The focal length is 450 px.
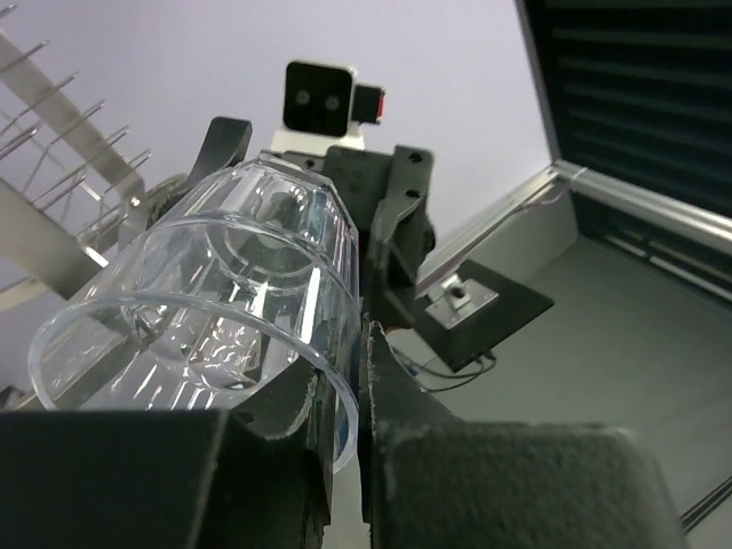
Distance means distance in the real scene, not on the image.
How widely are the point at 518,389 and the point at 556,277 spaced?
98.0 cm

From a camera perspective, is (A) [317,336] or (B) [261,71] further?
(B) [261,71]

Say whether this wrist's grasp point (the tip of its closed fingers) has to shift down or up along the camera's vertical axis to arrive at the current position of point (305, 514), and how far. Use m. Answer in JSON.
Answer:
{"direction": "down", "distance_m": 0.018}

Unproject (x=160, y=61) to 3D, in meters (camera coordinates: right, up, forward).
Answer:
(-0.243, 0.248, 0.505)

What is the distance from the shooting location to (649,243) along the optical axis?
9.902ft

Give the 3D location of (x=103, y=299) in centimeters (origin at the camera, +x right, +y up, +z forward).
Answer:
(-7.0, -0.5, 11.5)

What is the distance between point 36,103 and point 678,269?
3446 millimetres

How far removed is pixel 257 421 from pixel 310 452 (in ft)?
0.054

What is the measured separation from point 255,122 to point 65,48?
8.27 inches

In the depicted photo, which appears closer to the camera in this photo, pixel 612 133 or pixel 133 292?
pixel 133 292

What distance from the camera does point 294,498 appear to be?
0.068 meters

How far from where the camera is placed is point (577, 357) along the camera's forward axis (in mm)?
2888

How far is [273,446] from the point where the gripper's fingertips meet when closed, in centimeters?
9.4

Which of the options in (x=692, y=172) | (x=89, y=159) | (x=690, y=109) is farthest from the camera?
(x=692, y=172)

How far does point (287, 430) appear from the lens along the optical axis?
0.067 meters

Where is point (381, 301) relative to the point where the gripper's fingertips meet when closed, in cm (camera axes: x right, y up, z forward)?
(1.1, 1.5, 2.8)

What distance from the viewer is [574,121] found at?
2.802 meters

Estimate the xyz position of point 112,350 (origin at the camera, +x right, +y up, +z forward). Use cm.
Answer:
(-8.9, -2.5, 15.2)

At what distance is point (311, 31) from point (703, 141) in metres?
2.298

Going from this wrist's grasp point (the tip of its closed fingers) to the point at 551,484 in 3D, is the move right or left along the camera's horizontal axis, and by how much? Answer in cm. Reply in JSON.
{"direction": "right", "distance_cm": 2.1}

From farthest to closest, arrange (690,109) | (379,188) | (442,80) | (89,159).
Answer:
(690,109)
(442,80)
(89,159)
(379,188)

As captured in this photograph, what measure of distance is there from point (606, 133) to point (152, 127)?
273.7cm

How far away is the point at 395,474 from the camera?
1.69 inches

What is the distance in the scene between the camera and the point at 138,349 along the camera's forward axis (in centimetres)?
16.1

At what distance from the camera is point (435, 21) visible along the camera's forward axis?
24.21 inches

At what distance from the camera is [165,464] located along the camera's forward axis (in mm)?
33

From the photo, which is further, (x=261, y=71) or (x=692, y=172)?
(x=692, y=172)
